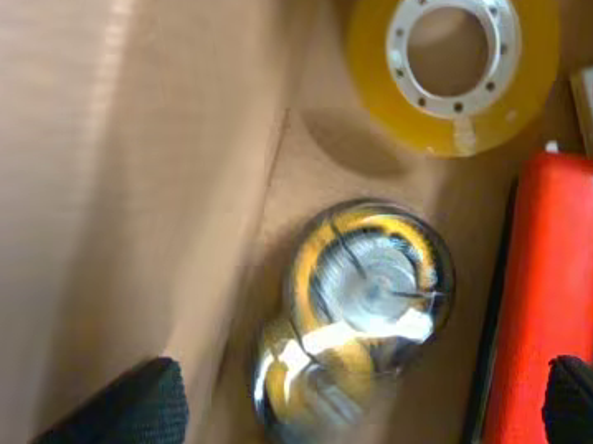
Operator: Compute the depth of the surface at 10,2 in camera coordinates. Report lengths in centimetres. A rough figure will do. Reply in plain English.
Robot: The depth is 7 cm.
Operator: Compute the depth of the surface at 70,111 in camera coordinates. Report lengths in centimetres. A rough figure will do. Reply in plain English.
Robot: The depth is 7 cm.
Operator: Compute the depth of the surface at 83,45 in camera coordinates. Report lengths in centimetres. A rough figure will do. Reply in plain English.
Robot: The depth is 7 cm.
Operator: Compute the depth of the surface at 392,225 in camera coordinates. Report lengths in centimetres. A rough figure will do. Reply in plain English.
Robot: The depth is 15 cm.
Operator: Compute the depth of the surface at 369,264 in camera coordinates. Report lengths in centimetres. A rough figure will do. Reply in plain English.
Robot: The depth is 15 cm.
